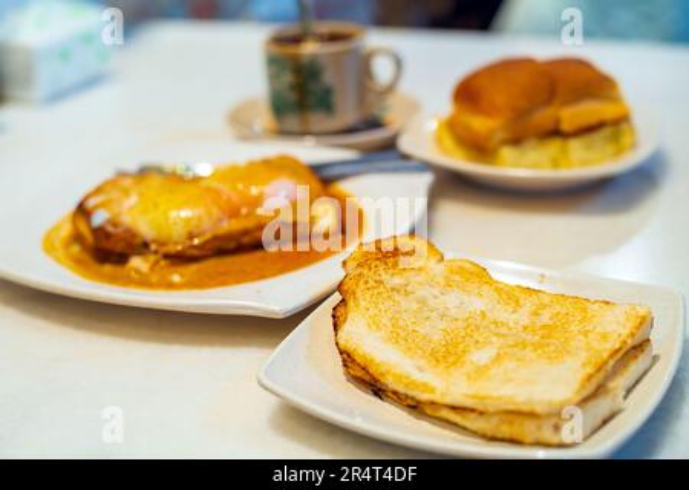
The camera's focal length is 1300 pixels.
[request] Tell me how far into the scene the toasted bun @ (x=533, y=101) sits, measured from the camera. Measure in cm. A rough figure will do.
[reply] about 81 centimetres
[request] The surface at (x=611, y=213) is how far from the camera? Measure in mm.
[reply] about 799 millimetres
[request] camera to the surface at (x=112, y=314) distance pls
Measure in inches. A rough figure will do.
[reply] about 27 inches
